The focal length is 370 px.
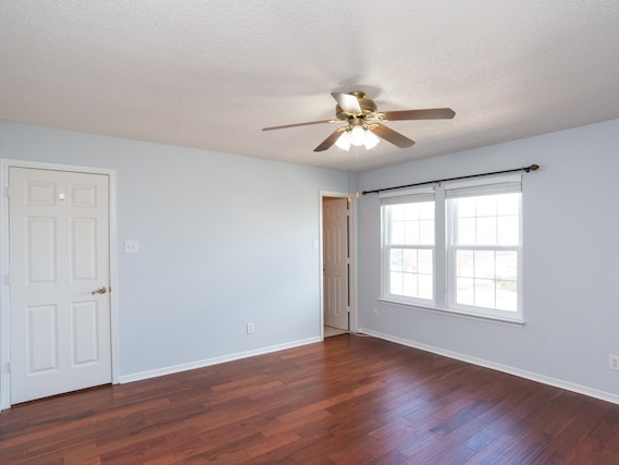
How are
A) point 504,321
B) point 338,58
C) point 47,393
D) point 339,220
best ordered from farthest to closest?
point 339,220 → point 504,321 → point 47,393 → point 338,58

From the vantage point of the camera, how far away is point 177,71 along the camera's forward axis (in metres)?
2.20

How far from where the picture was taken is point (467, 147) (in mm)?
4093

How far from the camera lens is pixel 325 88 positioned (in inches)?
95.9

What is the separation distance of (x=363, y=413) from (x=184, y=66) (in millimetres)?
2800

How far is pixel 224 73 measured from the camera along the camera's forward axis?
7.30ft

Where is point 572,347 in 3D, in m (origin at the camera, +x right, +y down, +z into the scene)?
(2.40, 1.05, 3.39)

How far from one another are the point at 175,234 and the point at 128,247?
18.8 inches

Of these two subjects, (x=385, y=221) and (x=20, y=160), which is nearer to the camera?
(x=20, y=160)

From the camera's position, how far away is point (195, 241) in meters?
4.05

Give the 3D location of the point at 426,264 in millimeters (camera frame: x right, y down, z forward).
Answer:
(1496, 403, 4704)

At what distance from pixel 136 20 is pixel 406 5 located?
1.23 m

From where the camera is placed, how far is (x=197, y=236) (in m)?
4.06

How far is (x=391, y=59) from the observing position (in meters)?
2.07

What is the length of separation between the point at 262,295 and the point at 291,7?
11.4 feet

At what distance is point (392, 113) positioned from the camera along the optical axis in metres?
2.24

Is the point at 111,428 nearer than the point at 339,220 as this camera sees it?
Yes

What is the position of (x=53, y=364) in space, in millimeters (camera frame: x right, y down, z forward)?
(-2292, 1180, 3270)

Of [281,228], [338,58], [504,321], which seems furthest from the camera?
[281,228]

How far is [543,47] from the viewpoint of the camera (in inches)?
77.3

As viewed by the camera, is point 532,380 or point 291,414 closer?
point 291,414

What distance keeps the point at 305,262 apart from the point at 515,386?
269 centimetres

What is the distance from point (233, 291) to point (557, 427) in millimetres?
3237
